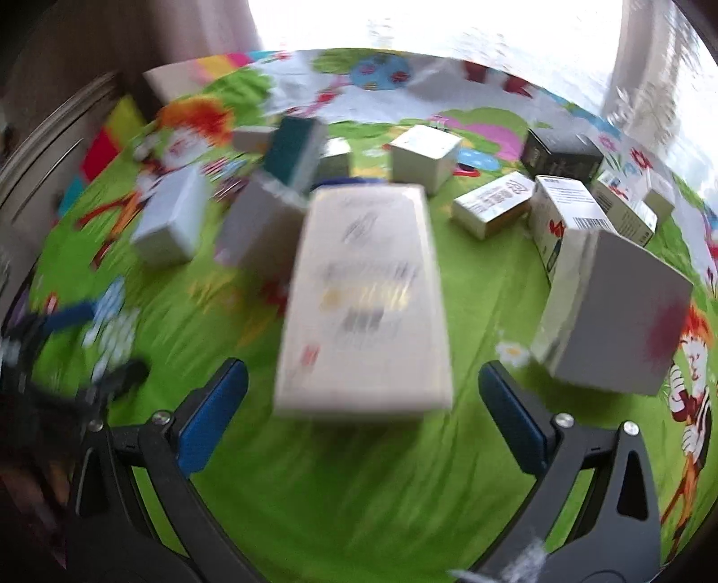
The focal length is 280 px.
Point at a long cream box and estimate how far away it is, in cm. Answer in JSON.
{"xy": [364, 296], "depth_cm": 9.2}
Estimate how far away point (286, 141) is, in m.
0.159
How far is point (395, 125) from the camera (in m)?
0.277
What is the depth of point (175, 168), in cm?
26.8
